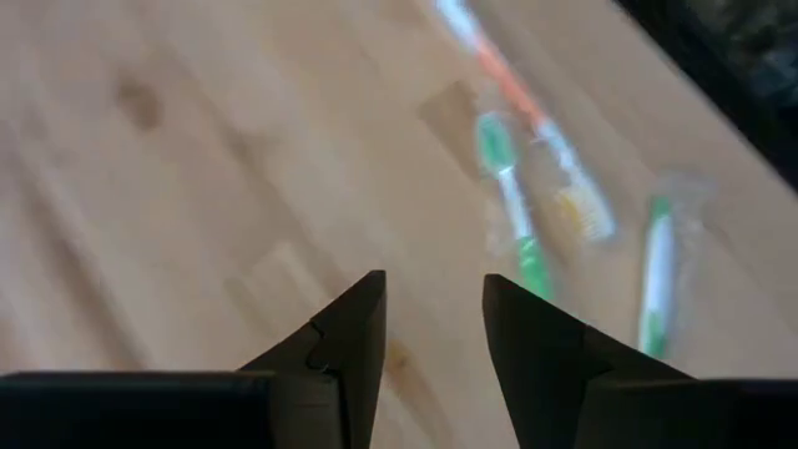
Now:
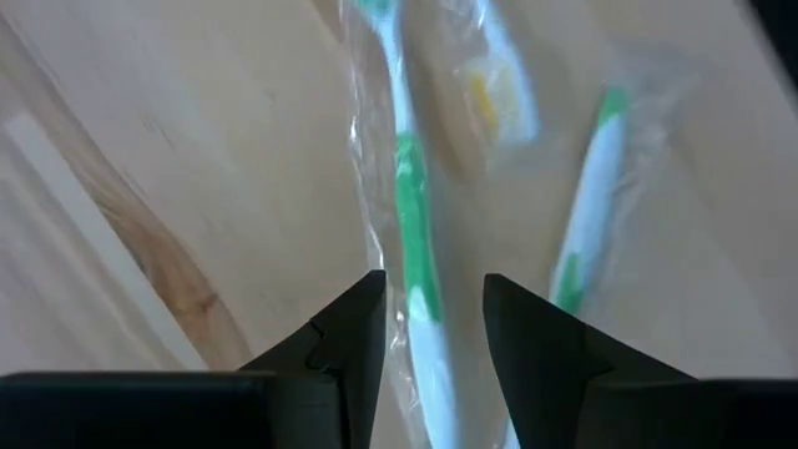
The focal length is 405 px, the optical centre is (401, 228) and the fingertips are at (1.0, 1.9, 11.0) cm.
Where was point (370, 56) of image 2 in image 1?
[498, 194]
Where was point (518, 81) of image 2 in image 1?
[593, 198]
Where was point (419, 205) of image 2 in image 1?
[543, 284]
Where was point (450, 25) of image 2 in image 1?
[546, 169]
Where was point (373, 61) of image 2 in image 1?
[500, 197]
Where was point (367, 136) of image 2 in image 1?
[499, 243]
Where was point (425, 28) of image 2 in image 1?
[530, 172]
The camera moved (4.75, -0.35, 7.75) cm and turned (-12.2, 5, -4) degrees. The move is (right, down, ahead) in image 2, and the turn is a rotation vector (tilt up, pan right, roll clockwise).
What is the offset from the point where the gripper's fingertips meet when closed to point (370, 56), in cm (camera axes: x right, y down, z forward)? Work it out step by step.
Same point in image 1: (498, 194)
Lens distortion: small
Without the rotation = (498, 194) rotated by (12.2, -5, 4) degrees = (470, 112)
Shift in x = 470 - 370 = 100 px
Pixels from centre = 470 - 401 = 69 px
Depth = (focal length * move right - pixels from centre * move ahead) / shift = (405 * 4.75 - 69 * 7.75) / 100 = (1923.75 - 534.75) / 100 = 1389 / 100 = 13.9 cm
Right of the camera = (x - centre x) * depth / focal length = (370 - 401) * 13.9 / 405 = -1.1 cm
Down from the camera = (y - centre y) * depth / focal length = (56 - 228) * 13.9 / 405 = -5.9 cm
Offset = (right, down, depth) - fingertips = (-1.1, -5.9, 13.9) - (1.0, 1.9, 11.0) = (-2.1, -7.8, 2.9) cm
Would the fingertips close on that exact spot? no
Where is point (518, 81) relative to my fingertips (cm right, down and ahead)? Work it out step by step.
Same point in image 1: (593, 198)
Lens distortion: small
Without the rotation = (593, 198) rotated by (12.2, -5, 4) degrees = (562, 124)
Shift in x = 562 - 518 = 44 px
Pixels from centre = 562 - 401 = 161 px
Depth = (focal length * move right - pixels from centre * move ahead) / shift = (405 * 4.75 - 161 * 7.75) / 44 = (1923.75 - 1247.75) / 44 = 676 / 44 = 15.4 cm
Right of the camera = (x - centre x) * depth / focal length = (518 - 401) * 15.4 / 405 = 4.4 cm
Down from the camera = (y - centre y) * depth / focal length = (81 - 228) * 15.4 / 405 = -5.6 cm
Offset = (right, down, depth) - fingertips = (4.4, -5.6, 15.4) - (1.0, 1.9, 11.0) = (3.4, -7.5, 4.4) cm
Would the fingertips close on that exact spot? no
